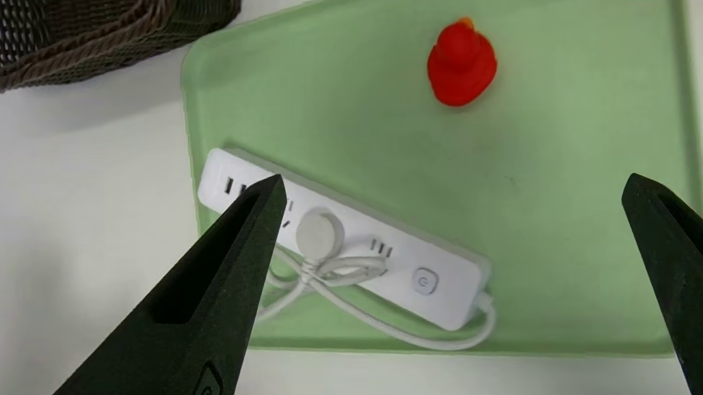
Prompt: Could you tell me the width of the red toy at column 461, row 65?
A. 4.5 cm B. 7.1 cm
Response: A

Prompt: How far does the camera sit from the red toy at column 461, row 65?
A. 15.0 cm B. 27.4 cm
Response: B

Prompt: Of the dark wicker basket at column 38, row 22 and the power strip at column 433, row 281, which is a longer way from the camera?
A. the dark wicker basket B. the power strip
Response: A

